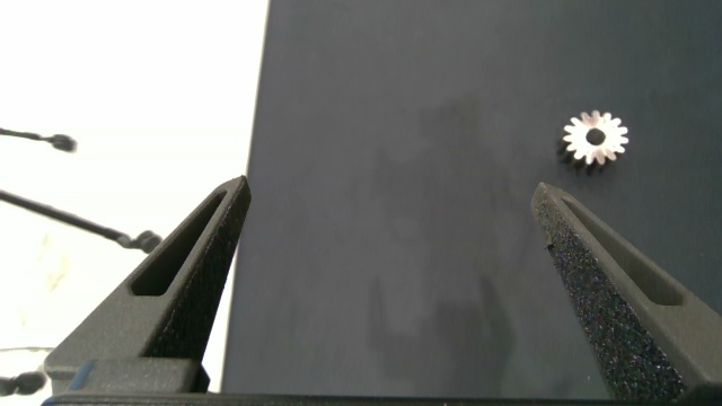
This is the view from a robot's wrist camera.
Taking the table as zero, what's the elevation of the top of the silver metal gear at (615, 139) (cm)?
Approx. 3 cm

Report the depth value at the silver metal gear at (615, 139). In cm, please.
Approx. 32 cm

